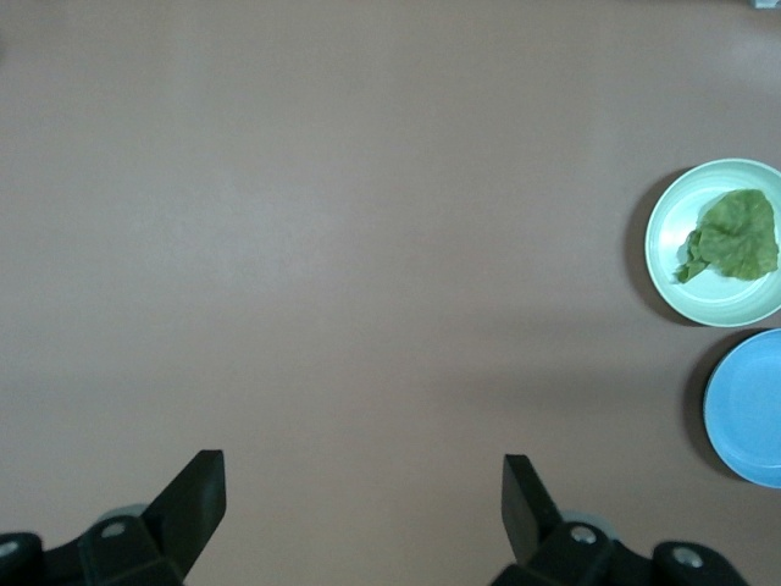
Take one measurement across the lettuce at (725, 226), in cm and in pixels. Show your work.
Real size ≈ 9.6 cm
Opposite edges: (724, 196), (727, 275)
Size in pixels = √((727 − 724)² + (275 − 196)²) = 79 px
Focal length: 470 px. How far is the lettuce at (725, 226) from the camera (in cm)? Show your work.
Depth = focal length × real size ÷ size in pixels = 470 × 9.6 ÷ 79 = 57.1 cm
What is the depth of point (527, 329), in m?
0.590
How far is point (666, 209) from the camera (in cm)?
56.6
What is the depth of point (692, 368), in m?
0.590
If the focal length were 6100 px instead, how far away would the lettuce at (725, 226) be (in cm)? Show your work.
Depth = focal length × real size ÷ size in pixels = 6100 × 9.6 ÷ 79 = 741.3 cm
